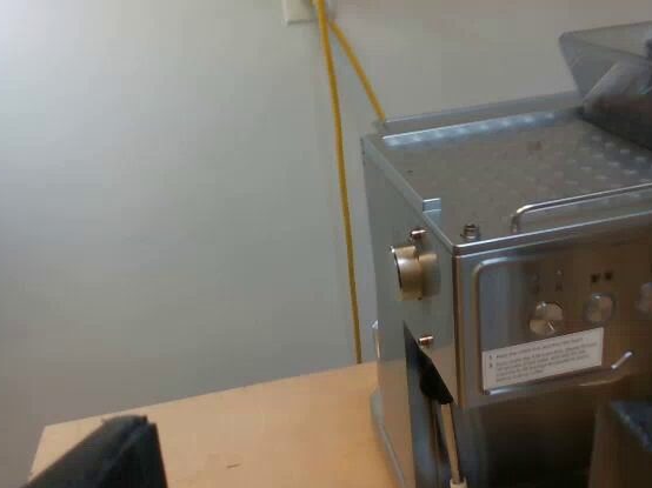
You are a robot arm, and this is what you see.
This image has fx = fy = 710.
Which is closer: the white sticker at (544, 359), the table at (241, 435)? white sticker
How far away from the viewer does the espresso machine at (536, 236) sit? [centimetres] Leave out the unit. 35.0
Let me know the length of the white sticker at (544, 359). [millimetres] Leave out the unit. 69
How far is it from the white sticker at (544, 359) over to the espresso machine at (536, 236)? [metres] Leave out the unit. 0.073
